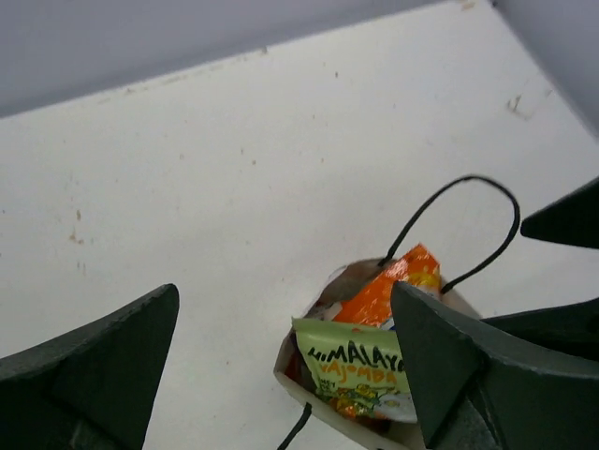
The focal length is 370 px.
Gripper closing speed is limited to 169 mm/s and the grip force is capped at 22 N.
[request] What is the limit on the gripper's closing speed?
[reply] 169 mm/s
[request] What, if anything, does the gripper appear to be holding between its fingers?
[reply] Nothing between its fingers
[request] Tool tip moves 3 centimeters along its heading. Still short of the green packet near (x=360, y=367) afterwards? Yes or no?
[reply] No.
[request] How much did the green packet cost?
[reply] I can't tell the price of the packet from the photo.
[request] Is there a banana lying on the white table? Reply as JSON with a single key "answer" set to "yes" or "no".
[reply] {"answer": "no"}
